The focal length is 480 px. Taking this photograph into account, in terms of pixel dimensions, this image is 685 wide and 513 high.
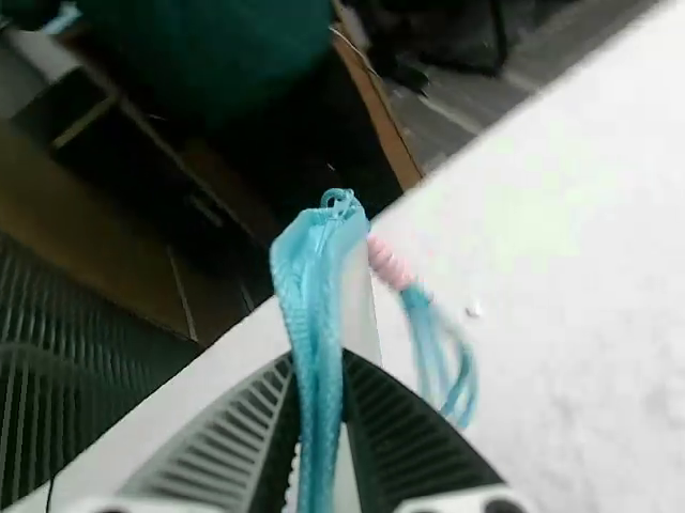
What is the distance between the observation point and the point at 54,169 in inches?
51.65

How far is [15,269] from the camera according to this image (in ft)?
3.087

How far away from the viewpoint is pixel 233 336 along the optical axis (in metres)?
0.555

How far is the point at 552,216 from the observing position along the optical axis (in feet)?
1.406

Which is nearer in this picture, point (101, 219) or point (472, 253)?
point (472, 253)

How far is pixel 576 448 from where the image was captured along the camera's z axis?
12.67 inches

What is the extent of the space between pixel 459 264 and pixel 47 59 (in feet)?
5.675

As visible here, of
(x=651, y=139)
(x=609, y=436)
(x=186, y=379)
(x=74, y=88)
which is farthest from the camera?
(x=74, y=88)

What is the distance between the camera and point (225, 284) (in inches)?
62.51

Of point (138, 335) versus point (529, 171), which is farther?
point (138, 335)

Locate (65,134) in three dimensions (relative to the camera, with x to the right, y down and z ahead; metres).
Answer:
(-0.780, -0.350, 1.374)

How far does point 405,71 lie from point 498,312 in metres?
1.741

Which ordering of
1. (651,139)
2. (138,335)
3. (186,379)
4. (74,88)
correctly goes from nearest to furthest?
(651,139)
(186,379)
(138,335)
(74,88)

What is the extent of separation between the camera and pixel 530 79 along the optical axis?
155.3 centimetres

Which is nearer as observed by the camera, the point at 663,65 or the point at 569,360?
the point at 569,360

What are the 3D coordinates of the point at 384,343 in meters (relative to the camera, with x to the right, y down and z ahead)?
(0.040, 0.079, 0.444)

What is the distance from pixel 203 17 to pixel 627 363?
0.768 metres

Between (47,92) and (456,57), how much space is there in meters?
1.417

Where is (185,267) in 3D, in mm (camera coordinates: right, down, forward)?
(-479, 31, 1487)

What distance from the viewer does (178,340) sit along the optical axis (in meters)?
1.183

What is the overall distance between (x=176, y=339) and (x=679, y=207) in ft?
3.517

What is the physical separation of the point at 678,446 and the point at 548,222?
0.654 feet

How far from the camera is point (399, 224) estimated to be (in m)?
0.517
